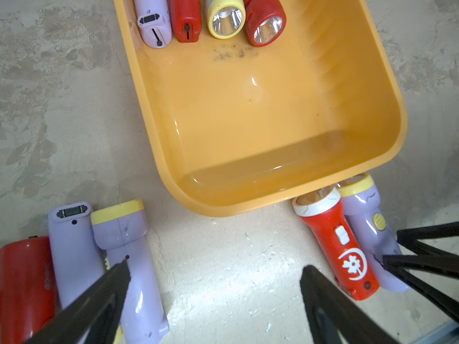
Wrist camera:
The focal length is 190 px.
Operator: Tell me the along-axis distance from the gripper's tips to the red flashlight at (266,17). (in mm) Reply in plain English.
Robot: The remaining forward travel before the fingers are even with the red flashlight at (266,17) is 206 mm.
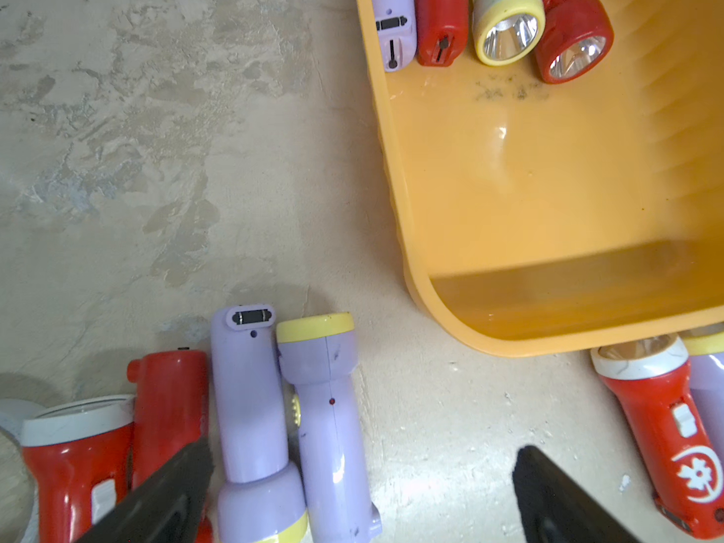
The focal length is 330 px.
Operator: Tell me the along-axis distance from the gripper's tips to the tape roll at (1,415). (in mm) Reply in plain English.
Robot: The remaining forward travel before the fingers are even with the tape roll at (1,415) is 62 mm.
